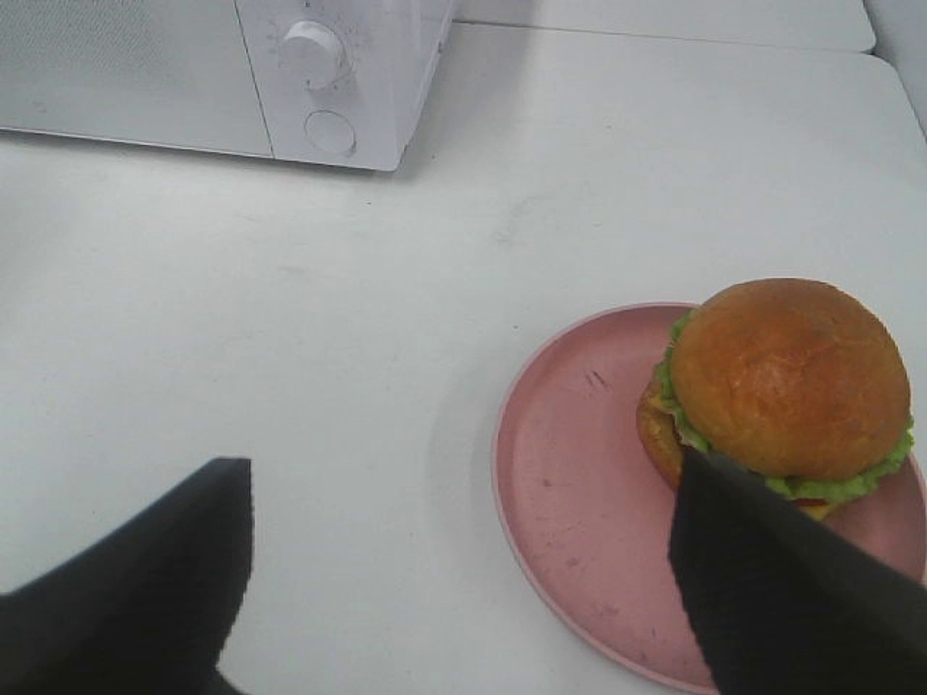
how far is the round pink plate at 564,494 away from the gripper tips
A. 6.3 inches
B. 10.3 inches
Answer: B
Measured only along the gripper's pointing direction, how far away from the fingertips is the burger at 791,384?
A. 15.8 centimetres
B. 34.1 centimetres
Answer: A
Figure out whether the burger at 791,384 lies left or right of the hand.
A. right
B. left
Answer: A
